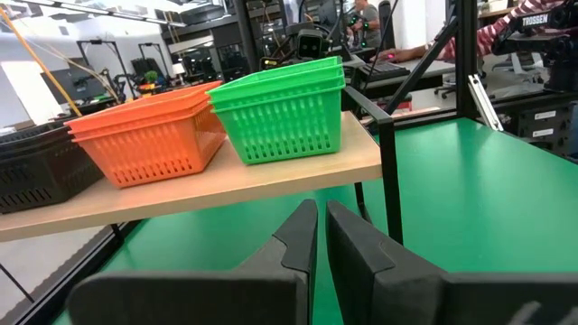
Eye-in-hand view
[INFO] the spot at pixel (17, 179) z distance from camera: 26.0cm.
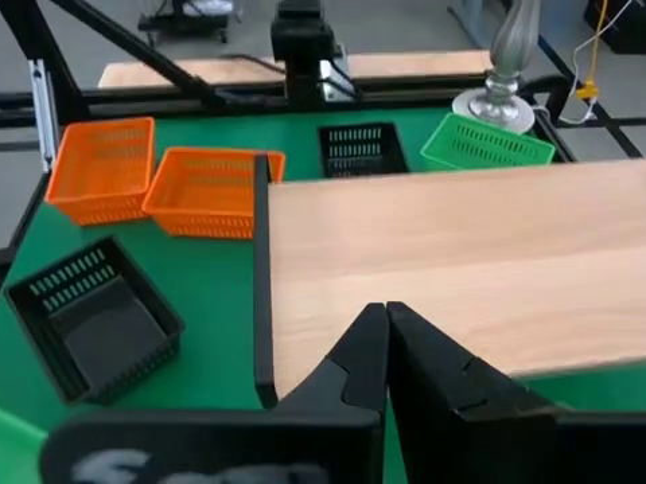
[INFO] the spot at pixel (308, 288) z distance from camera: 31.8cm.
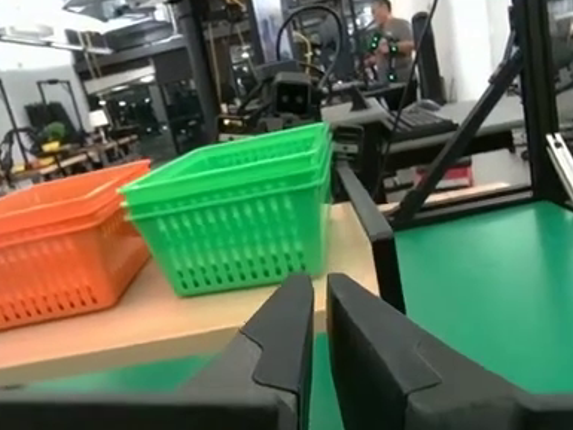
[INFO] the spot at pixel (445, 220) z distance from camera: 77.0cm.
